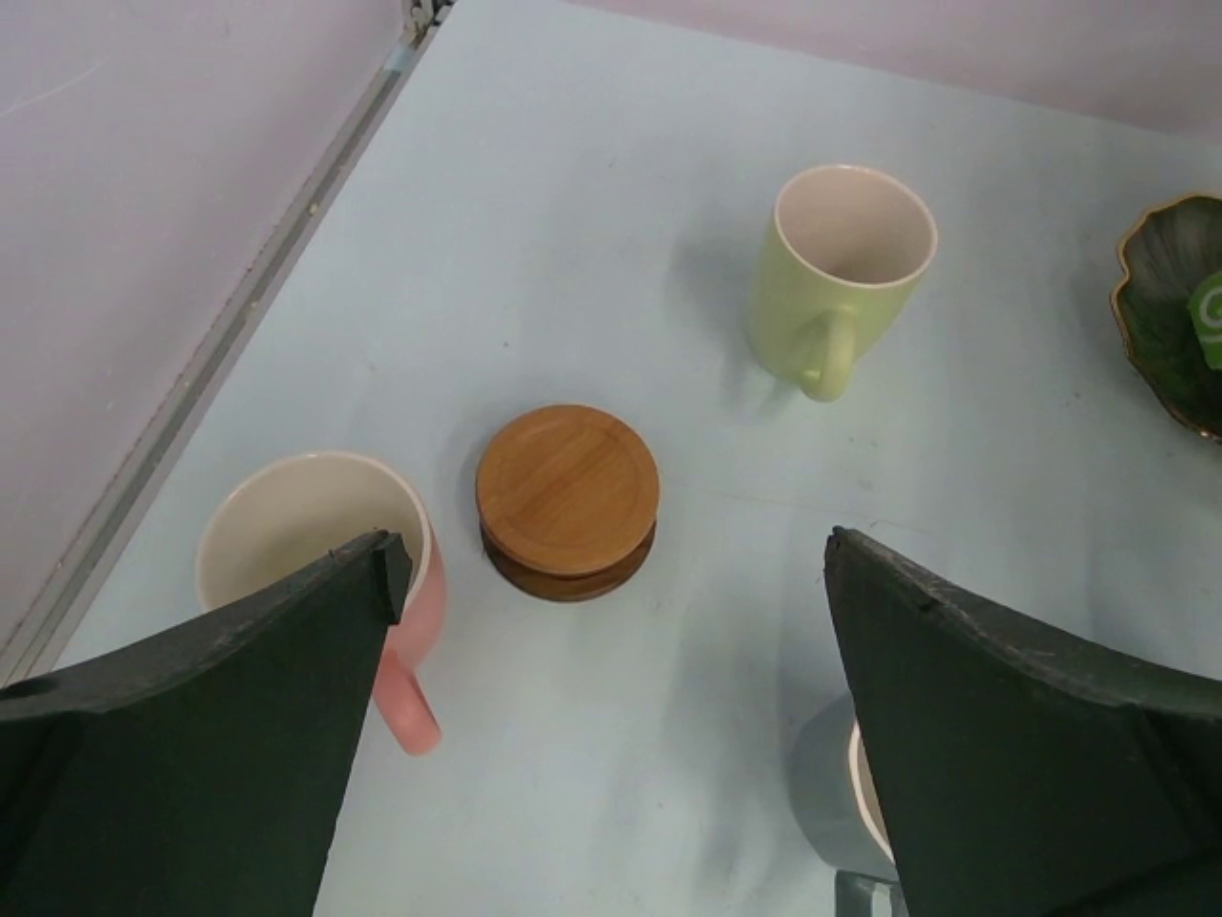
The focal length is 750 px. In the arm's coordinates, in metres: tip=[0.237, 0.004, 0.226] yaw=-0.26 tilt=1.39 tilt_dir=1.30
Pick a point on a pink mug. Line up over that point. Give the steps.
Pink mug: pixel (308, 505)
Going straight down, the gripper lands at: (590, 737)
Offset right in the image ≈ -0.116 m
Offset up in the image ≈ 0.075 m
Image right, in the arm's axes = (cos(yaw), sin(yaw)) = (cos(-0.26), sin(-0.26)) = (0.966, -0.257)
Image up, in the arm's axes = (-sin(yaw), cos(yaw)) = (0.257, 0.966)
Move = offset right * image right + offset up * image up = -0.116 * (0.966, -0.257) + 0.075 * (0.257, 0.966) = (-0.093, 0.102) m
New position = tip + move = (0.237, 0.004) + (-0.093, 0.102) = (0.144, 0.106) m
Distance to move = sqrt((-0.093)^2 + 0.102^2) = 0.138 m
Already lined up (within 0.02 m)? 0.138 >= 0.02, so no
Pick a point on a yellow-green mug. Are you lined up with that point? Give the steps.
Yellow-green mug: pixel (850, 243)
Going straight down, the gripper lands at: (590, 737)
Offset right in the image ≈ 0.136 m
Offset up in the image ≈ 0.246 m
Image right, in the arm's axes = (cos(yaw), sin(yaw)) = (cos(-0.26), sin(-0.26)) = (0.966, -0.257)
Image up, in the arm's axes = (-sin(yaw), cos(yaw)) = (0.257, 0.966)
Move = offset right * image right + offset up * image up = 0.136 * (0.966, -0.257) + 0.246 * (0.257, 0.966) = (0.195, 0.203) m
New position = tip + move = (0.237, 0.004) + (0.195, 0.203) = (0.432, 0.207) m
Distance to move = sqrt(0.195^2 + 0.203^2) = 0.281 m
Lined up (within 0.02 m)? 0.281 >= 0.02, so no
